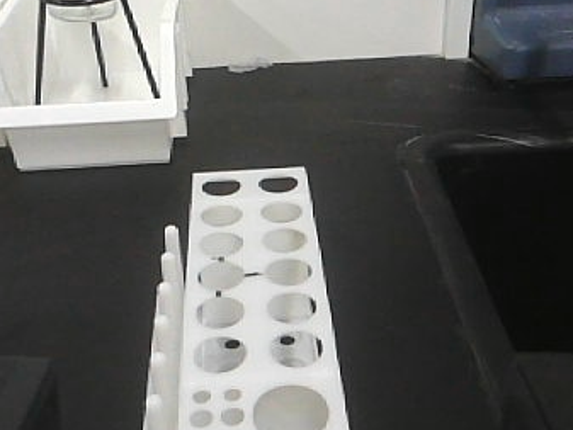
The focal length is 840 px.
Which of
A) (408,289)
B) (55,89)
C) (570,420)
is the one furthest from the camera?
(55,89)

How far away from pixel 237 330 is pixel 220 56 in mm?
557

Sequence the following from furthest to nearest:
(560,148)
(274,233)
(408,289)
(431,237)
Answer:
1. (560,148)
2. (431,237)
3. (408,289)
4. (274,233)

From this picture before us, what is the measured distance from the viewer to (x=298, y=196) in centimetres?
48.1

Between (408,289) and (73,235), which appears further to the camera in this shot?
(73,235)

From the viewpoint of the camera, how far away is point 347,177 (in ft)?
2.27

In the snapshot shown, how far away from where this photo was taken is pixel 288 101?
82.1 cm

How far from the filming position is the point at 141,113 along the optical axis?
0.67 meters

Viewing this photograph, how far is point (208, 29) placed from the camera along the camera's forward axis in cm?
87.9

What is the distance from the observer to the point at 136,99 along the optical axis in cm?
82.7

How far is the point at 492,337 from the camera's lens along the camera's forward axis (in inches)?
20.57

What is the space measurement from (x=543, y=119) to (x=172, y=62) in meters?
0.34

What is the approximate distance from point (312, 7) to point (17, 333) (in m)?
0.48

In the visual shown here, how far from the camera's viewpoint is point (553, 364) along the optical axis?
11.2cm

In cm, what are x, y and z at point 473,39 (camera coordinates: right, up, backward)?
(19.4, 18.2, -87.1)

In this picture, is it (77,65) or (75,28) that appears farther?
(77,65)

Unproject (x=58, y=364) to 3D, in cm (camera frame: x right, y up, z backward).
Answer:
(-13.7, -9.0, -51.3)

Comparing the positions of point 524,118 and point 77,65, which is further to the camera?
point 77,65

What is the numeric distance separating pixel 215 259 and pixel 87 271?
192 mm

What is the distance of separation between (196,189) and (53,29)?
1.263ft

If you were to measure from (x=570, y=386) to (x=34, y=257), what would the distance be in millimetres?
549

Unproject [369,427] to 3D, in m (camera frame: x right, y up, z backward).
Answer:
(0.046, -0.116, -0.464)

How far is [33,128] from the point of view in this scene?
672 mm
